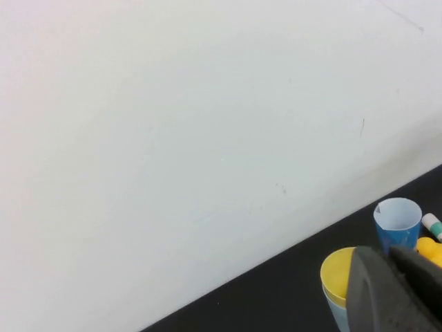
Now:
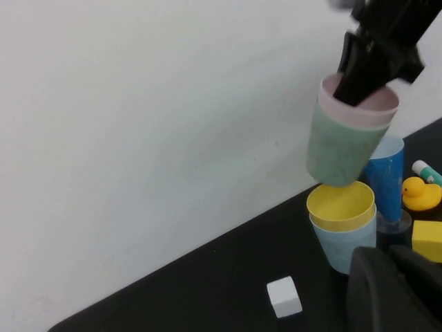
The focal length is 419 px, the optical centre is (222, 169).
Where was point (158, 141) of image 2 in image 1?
[163, 196]
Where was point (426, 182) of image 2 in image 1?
[436, 240]
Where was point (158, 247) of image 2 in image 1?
[158, 298]
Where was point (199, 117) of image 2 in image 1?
[206, 171]
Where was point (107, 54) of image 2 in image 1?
[114, 113]
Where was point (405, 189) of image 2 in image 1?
[417, 251]
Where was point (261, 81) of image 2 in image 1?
[272, 133]
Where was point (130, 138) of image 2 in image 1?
[135, 195]
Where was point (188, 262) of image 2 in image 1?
[189, 313]
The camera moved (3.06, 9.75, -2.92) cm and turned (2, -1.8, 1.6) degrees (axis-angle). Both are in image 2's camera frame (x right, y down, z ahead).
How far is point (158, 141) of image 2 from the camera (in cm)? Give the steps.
Same point in image 1: (163, 196)
Lens distortion: small
Corrected for the turn = (163, 196) rotated by (-2, 1.8, -1.6) degrees = (177, 212)
Shift in y = 212 − 141 = 71 px
Pixels from centre = 212 − 169 = 43 px
Depth = (focal length × move down − pixels from centre × move ahead) ÷ shift = (419 × 9.75 − 43 × (-2.92)) ÷ 71 = (4085.25 − (-125.56)) ÷ 71 = 4210.81 ÷ 71 = 59.3 cm
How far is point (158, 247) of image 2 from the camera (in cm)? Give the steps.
Same point in image 1: (158, 298)
Lens distortion: small
Corrected for the turn = (158, 298) rotated by (-2, 1.8, -1.6) degrees = (175, 315)
Shift in y = 315 − 247 = 68 px
Pixels from centre = 315 − 169 = 146 px
Depth = (focal length × move down − pixels from centre × move ahead) ÷ shift = (419 × 9.75 − 146 × (-2.92)) ÷ 68 = (4085.25 − (-426.32)) ÷ 68 = 4511.57 ÷ 68 = 66.3 cm
